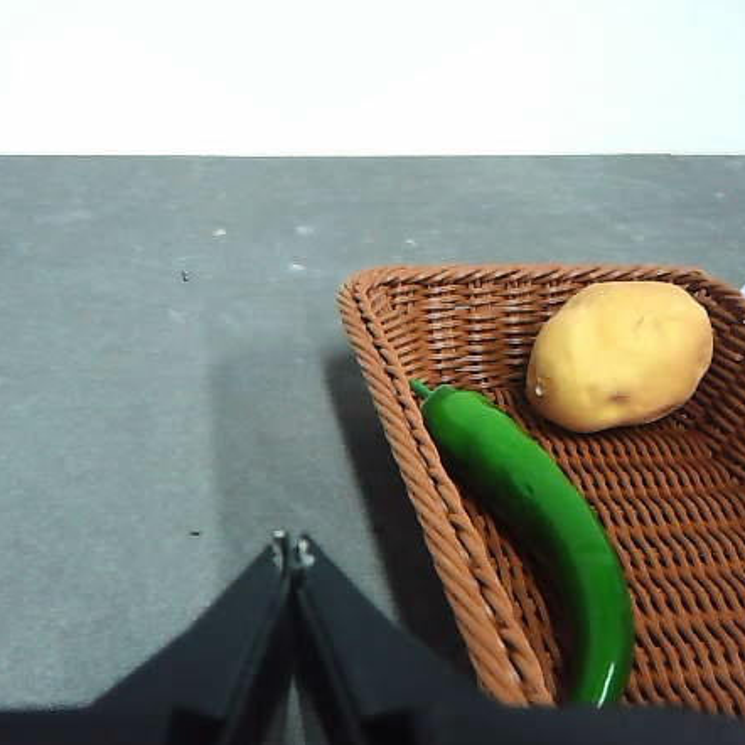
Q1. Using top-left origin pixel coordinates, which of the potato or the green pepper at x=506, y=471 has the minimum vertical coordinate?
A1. The potato

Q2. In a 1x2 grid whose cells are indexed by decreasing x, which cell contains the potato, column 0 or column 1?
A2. Column 0

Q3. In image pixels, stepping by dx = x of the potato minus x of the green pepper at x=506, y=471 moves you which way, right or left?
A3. Right

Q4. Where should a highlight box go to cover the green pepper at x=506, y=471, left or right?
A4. Right

